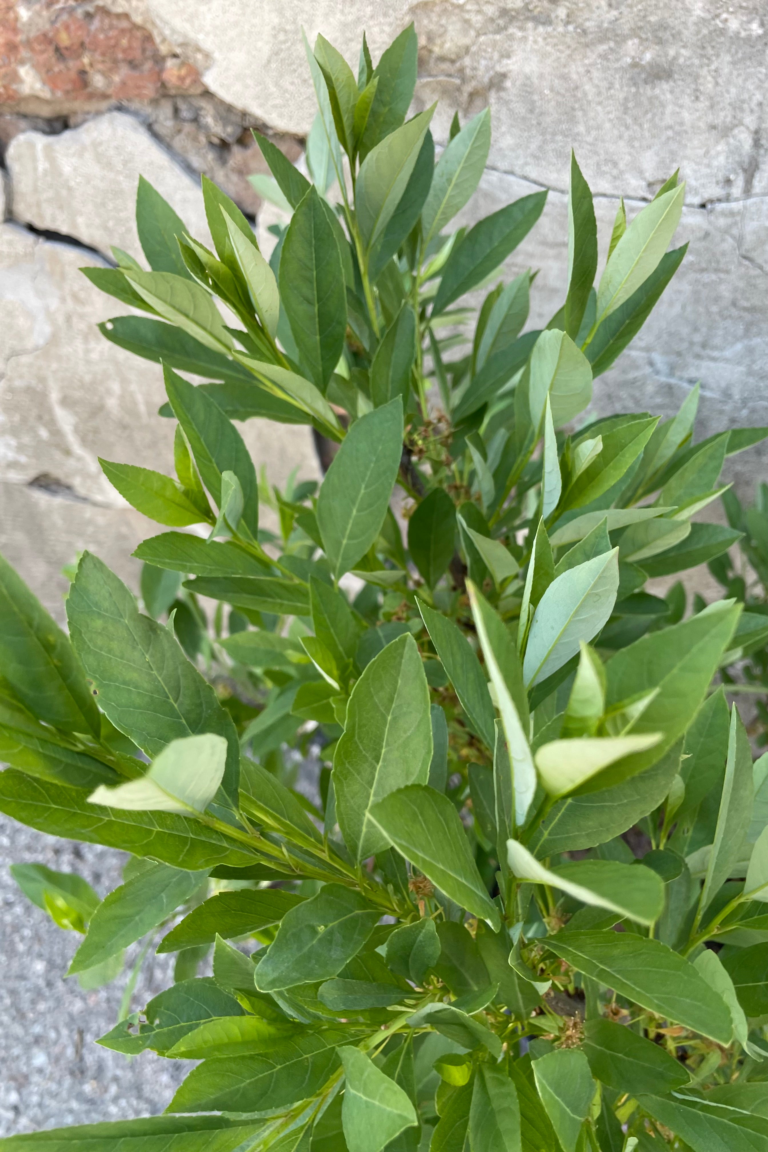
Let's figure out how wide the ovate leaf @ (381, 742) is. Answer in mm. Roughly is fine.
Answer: 27
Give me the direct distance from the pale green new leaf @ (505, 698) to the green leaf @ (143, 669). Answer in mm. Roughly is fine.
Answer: 133
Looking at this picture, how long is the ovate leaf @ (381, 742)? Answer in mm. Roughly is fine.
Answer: 72
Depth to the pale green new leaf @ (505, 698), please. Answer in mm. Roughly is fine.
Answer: 254
